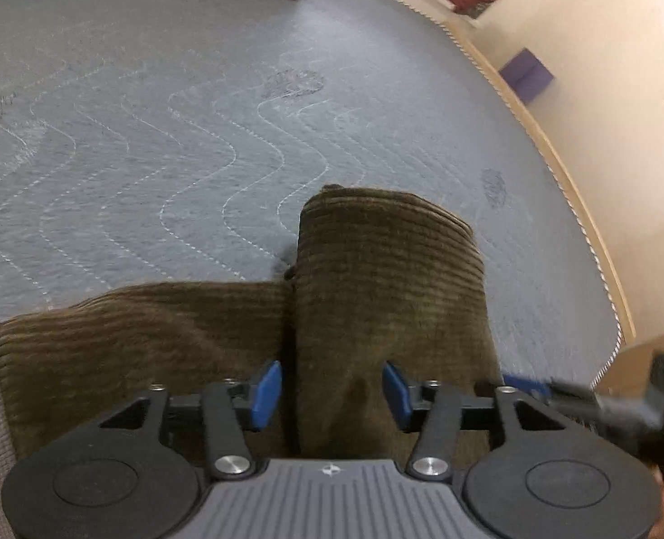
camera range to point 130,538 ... 4 centimeters.
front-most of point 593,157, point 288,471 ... Point 288,471.
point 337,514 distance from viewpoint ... 5 centimeters.
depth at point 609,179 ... 103 centimeters.
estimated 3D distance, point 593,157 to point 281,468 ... 161 centimeters.
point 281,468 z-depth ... 6 centimeters.
